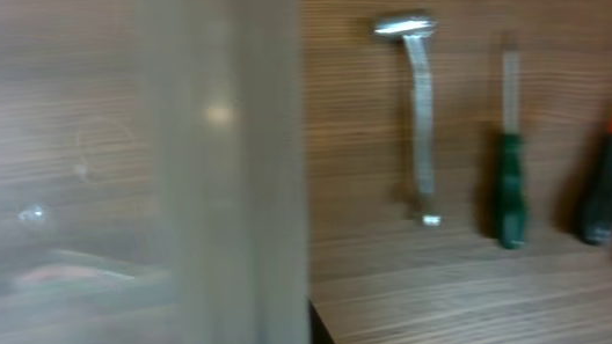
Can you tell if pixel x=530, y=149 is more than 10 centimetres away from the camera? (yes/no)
yes

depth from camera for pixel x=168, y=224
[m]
About 0.203 metres from the camera.

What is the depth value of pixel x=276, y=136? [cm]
The depth is 21.5 centimetres.

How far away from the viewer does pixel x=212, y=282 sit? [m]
Pixel x=212, y=282 sits about 0.210 metres away.

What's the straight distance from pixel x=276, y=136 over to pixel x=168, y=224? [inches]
Close to 3.0 inches.

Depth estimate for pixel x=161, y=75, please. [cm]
About 19.7 centimetres from the camera.

